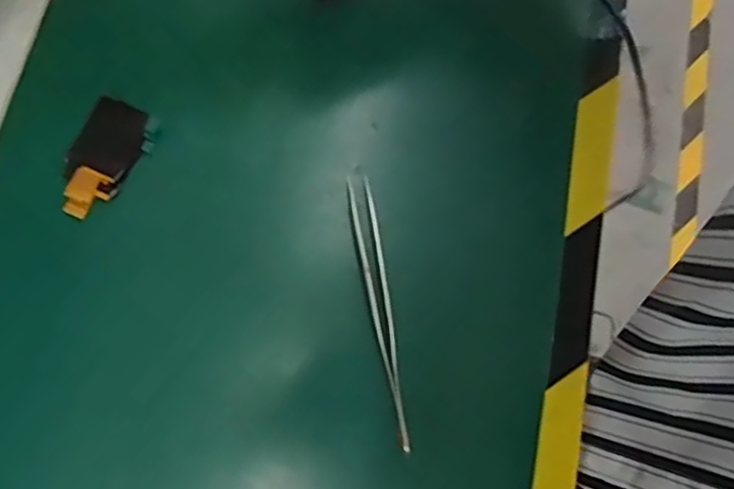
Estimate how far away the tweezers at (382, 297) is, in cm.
30.9
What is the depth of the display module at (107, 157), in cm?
32.7
